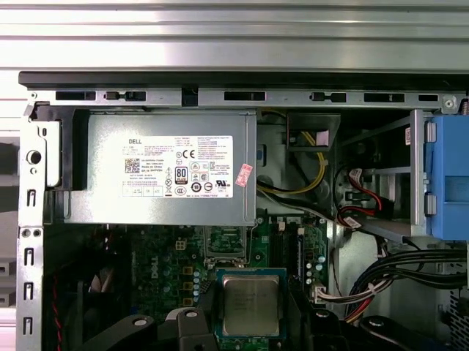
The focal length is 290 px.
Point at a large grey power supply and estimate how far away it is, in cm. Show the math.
Position in the image: (163, 167)
Edge pixels: (88, 166), (254, 167)
Apparent span = √((254 - 88)² + (167 - 166)²) = 166 px
True span ≈ 11.5 cm
Distance = focal length · true span / apparent span = 290 · 11.5 / 166 = 20.1 cm
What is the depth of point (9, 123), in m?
0.361
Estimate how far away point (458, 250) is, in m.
0.254
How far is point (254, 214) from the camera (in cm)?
19.8
